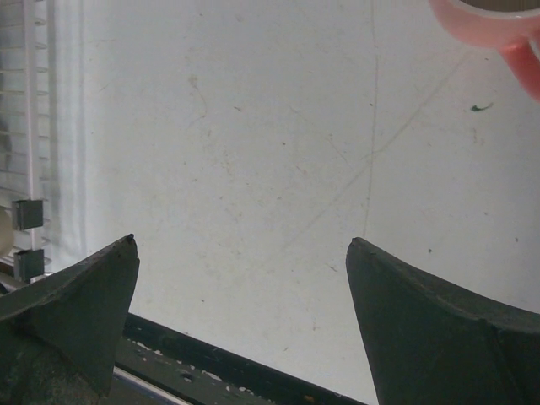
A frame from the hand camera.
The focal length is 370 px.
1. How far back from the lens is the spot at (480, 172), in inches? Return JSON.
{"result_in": 10.3}
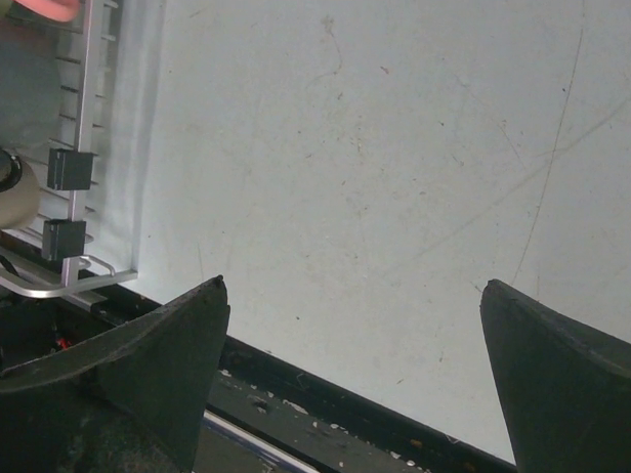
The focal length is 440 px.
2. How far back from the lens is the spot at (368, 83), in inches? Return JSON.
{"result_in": 12.2}
